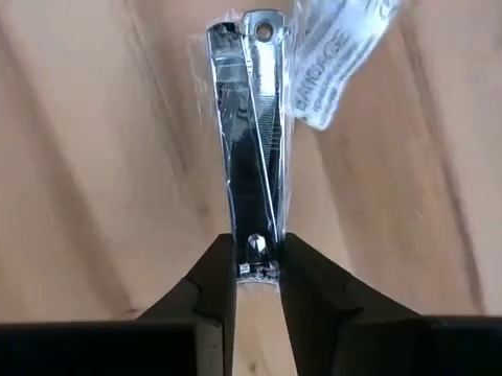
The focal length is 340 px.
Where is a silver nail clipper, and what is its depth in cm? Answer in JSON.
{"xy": [246, 43], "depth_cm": 9.3}
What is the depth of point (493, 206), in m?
0.12
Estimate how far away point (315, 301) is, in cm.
6.8
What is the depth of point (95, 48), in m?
0.12
